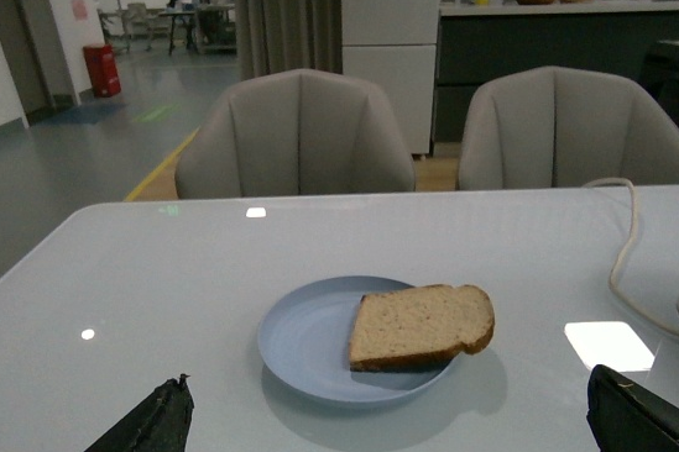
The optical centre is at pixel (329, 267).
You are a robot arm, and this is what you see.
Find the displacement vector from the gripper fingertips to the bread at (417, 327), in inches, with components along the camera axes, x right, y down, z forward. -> (2.9, 1.4, 14.5)
